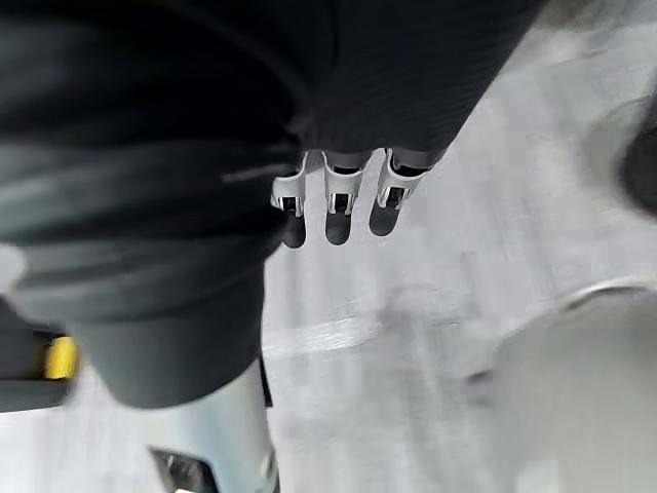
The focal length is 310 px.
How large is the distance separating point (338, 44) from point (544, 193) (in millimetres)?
613

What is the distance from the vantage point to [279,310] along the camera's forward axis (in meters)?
0.702

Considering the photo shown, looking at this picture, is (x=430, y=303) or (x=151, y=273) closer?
(x=151, y=273)

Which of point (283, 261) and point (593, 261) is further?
point (283, 261)

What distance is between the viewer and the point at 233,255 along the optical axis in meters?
0.058

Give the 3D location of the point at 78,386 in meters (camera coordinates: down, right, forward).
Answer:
(0.399, -0.750, 0.967)

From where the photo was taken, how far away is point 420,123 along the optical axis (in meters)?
0.076

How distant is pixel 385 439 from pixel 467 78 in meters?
0.591

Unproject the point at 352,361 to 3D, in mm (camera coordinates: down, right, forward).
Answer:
(197, 64, 598)

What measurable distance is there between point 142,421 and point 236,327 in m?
0.028

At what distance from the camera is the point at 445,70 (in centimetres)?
6.1

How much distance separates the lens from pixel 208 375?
0.064 m

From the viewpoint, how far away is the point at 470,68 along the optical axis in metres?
0.063

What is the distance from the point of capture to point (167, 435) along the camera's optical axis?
0.216 ft

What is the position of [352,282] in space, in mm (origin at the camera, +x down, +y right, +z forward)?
(50, 69, 642)

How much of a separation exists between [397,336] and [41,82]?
587 mm

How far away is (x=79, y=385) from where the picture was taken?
96.6 cm

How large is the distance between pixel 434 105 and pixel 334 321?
0.590 m

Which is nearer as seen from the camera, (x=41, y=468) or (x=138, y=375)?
(x=138, y=375)

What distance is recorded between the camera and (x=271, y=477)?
0.279 feet

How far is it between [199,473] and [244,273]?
48mm

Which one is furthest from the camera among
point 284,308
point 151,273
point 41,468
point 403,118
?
point 41,468

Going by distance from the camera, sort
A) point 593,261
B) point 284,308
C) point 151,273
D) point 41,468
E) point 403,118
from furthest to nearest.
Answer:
point 41,468 → point 284,308 → point 593,261 → point 403,118 → point 151,273
